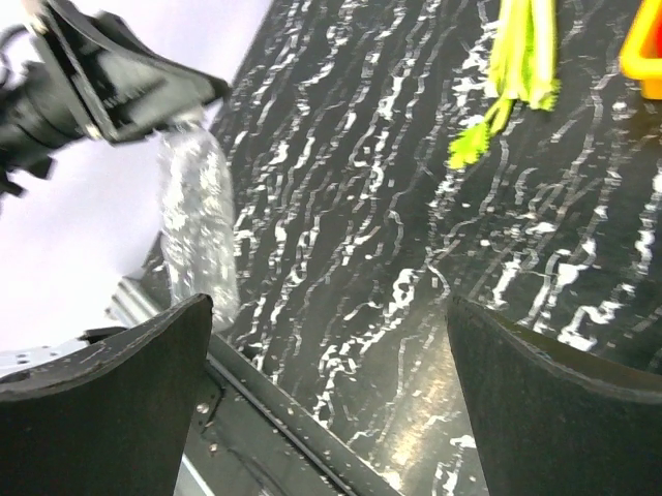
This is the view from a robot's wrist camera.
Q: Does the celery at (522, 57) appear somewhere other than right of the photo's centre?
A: no
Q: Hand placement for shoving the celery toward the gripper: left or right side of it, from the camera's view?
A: right
